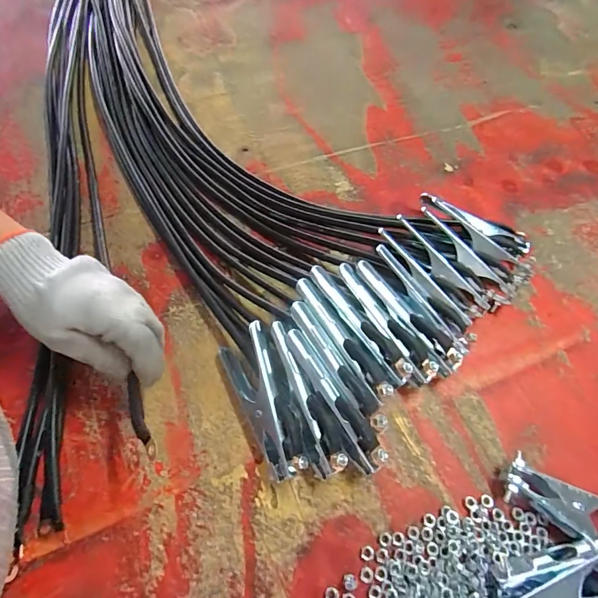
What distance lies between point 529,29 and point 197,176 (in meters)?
0.703

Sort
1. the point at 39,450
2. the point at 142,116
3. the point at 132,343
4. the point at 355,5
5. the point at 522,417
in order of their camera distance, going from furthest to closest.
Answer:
1. the point at 355,5
2. the point at 142,116
3. the point at 522,417
4. the point at 39,450
5. the point at 132,343

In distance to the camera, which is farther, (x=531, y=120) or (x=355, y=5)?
(x=355, y=5)

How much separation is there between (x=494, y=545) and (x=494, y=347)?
0.611 ft

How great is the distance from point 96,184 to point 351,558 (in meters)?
0.503

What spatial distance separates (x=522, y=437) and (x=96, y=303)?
399 millimetres

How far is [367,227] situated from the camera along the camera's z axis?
479 mm

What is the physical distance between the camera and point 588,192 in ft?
1.805

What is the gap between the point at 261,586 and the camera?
0.320 m

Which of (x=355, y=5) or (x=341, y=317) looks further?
(x=355, y=5)

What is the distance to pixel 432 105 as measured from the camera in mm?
619

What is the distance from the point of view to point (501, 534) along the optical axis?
34.0cm

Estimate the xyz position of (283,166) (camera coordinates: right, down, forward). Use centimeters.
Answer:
(-2.1, -18.0, 54.5)

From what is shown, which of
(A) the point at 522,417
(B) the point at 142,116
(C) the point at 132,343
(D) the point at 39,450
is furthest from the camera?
(B) the point at 142,116

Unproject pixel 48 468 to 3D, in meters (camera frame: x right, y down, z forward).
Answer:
(-0.213, 0.144, 0.341)

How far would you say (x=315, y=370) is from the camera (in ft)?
1.170

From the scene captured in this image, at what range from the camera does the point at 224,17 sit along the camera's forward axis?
703mm

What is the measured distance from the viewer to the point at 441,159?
0.567 m

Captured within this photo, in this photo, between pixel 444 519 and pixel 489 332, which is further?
pixel 489 332

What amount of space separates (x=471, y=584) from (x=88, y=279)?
38.9 centimetres

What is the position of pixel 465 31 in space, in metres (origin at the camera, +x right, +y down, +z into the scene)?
(0.299, -0.482, 0.721)

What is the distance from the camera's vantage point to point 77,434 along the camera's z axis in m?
0.368

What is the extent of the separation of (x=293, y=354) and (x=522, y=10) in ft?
2.839
